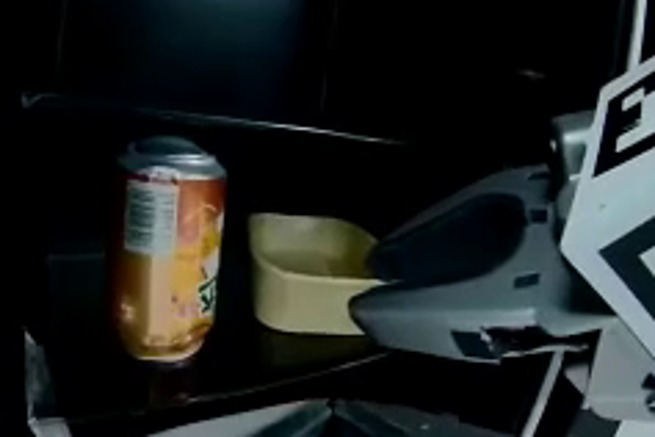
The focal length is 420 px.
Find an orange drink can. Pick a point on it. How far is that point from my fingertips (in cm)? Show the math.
Where the fingertips would meet: pixel (352, 391), depth ~ 11.0 cm
Orange drink can: pixel (169, 253), depth ~ 20.5 cm
Forward = object depth - fingertip depth = 20.5 - 11.0 = 9.5 cm
Right of the fingertips ~ -8.7 cm
Down from the fingertips ~ -2.6 cm
Distance = sqrt(forward**2 + right**2 + down**2) = sqrt(9.5**2 + (-8.7)**2 + (-2.6)**2) = 13.1 cm
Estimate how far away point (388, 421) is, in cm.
9.4
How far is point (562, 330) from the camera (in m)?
0.128
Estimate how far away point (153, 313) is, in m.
0.212
